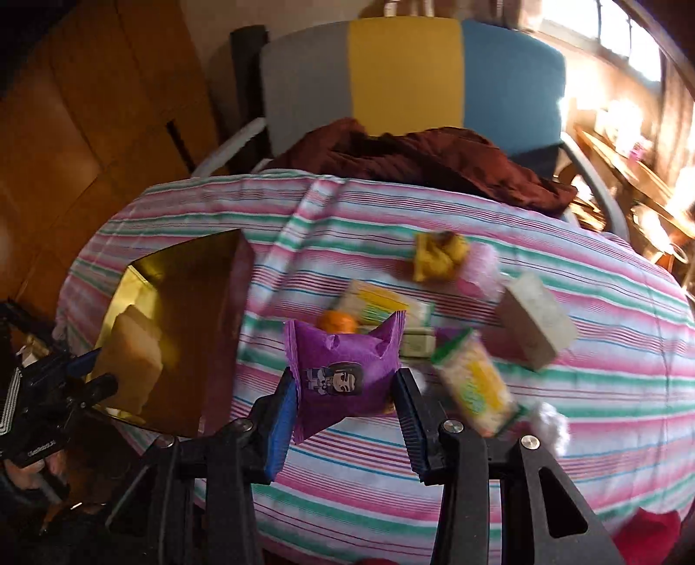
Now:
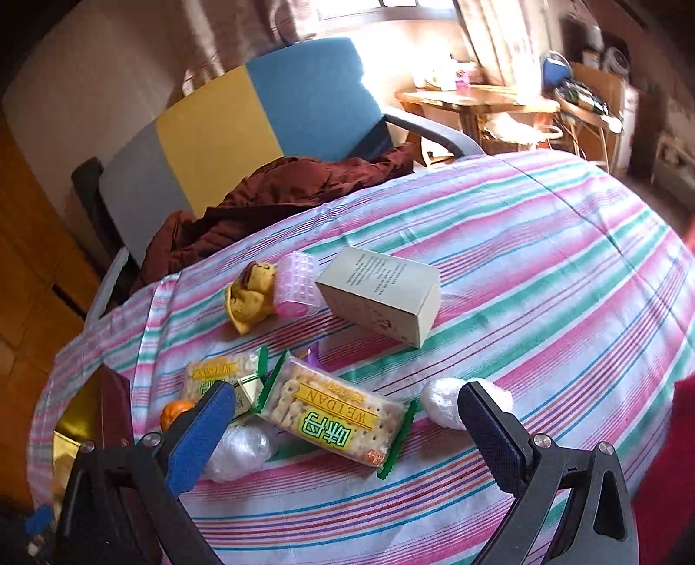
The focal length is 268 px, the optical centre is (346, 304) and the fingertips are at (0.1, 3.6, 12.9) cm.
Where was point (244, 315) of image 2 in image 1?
[431, 270]
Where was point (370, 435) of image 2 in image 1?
[492, 416]
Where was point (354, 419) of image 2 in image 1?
[490, 400]
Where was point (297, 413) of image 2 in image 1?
[463, 378]
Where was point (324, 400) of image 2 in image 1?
[482, 378]
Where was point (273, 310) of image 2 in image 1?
[452, 279]
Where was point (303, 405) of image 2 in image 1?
[470, 375]
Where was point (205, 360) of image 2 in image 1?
[370, 284]
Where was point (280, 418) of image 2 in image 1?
[450, 376]
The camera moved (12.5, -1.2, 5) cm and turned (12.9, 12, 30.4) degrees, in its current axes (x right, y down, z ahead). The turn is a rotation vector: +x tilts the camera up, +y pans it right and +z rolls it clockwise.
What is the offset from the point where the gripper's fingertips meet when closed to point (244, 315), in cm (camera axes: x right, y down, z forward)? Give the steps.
Match in image 1: (431, 270)
Lens distortion: small
Corrected for the turn = (431, 270) rotated by (-12.9, -12, -30.4) degrees = (362, 306)
Shift in x = 362 - 244 = 118 px
Pixels from centre = 362 - 346 = 16 px
Depth = (focal length * move right - pixels from centre * move ahead) / shift = (268 * 12.5 - 16 * 5) / 118 = (3350 - 80) / 118 = 3270 / 118 = 27.7 cm
Right of the camera ≈ -11.1 cm
Down from the camera ≈ 1.2 cm
From the fingertips = (right, down, depth) - fingertips = (-11.1, 1.2, 27.7) - (0.1, 3.6, 12.9) = (-11.2, -2.4, 14.8) cm
Would the fingertips close on that exact spot? no
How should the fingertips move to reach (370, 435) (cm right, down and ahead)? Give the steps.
Match in image 1: (492, 416)
Lens distortion: too large to triangulate
Depth by eye ≈ 16.7 cm
Right of the camera ≈ 1.6 cm
Down from the camera ≈ 8.9 cm
From the fingertips = (right, down, depth) - fingertips = (1.6, 8.9, 16.7) - (0.1, 3.6, 12.9) = (1.5, 5.3, 3.8) cm
Would the fingertips close on that exact spot? no
